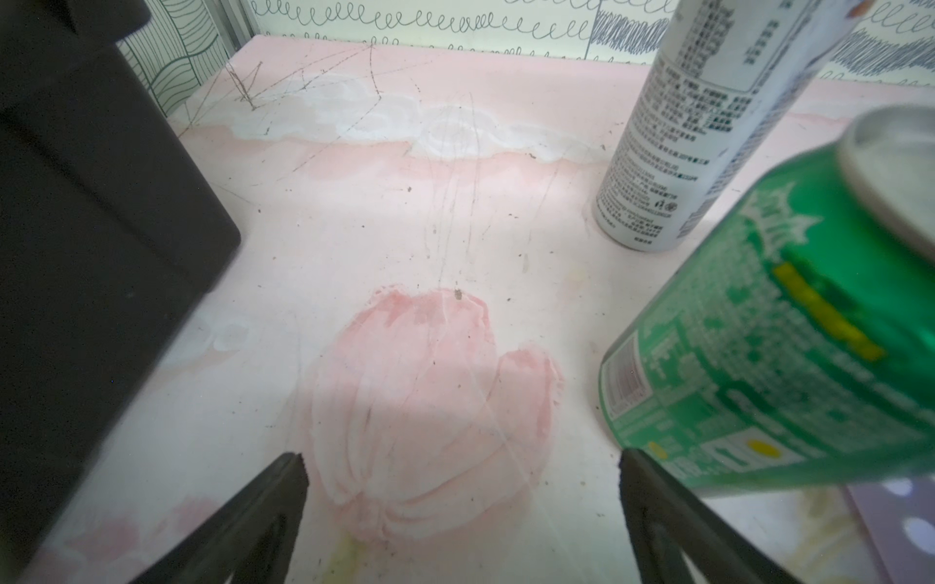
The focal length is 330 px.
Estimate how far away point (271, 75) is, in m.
0.306
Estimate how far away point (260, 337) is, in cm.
16.4
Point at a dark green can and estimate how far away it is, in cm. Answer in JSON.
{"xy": [767, 375], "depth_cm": 7.0}
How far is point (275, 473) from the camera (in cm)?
8.3
